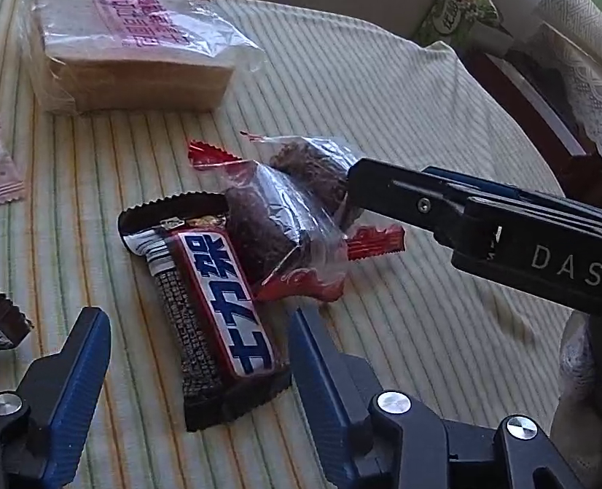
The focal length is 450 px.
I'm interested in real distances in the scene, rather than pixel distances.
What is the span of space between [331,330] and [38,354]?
0.367ft

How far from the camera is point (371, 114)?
0.987ft

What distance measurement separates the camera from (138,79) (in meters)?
0.183

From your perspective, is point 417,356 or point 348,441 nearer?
point 348,441

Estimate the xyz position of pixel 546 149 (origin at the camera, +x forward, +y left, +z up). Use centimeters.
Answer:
(77.3, -49.0, 16.6)

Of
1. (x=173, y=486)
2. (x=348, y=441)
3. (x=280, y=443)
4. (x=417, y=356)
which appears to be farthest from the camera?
(x=417, y=356)

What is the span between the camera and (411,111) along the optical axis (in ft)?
1.096

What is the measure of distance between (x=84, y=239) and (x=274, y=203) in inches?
2.89

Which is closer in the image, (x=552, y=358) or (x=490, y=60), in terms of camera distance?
(x=552, y=358)

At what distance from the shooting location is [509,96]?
811 mm

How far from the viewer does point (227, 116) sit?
0.234 metres

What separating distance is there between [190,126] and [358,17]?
722 mm

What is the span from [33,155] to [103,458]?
0.127 metres

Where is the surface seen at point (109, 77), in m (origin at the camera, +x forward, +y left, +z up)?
(0.171, 0.081, 0.072)

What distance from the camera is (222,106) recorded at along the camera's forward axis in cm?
23.7

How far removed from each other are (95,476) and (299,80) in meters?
0.256

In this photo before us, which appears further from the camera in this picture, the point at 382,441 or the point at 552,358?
the point at 552,358

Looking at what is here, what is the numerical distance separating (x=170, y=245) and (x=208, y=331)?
0.031 metres

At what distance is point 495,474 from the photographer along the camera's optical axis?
0.071 metres

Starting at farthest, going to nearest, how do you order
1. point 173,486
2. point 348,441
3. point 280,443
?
point 280,443 > point 173,486 > point 348,441

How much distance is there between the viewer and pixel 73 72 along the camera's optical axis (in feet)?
0.515

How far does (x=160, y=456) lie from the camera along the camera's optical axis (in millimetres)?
125

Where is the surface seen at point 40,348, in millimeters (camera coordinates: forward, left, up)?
(123, 81, -36)
